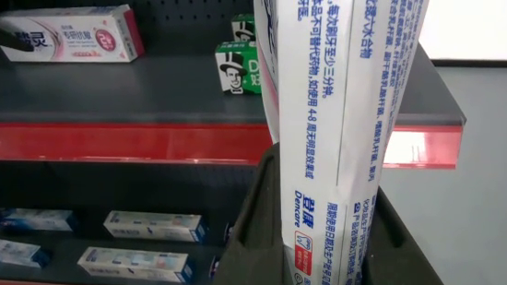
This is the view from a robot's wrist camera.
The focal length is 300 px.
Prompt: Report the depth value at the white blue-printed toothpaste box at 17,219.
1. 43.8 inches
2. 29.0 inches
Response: 2

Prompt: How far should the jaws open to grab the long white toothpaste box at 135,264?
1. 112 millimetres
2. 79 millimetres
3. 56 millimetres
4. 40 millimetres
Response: 3

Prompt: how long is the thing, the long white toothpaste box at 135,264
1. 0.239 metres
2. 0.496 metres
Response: 1

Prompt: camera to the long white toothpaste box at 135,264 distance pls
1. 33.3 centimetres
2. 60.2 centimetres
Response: 2

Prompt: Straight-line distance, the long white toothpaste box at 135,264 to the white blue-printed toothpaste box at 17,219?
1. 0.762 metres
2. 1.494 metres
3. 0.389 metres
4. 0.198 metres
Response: 3

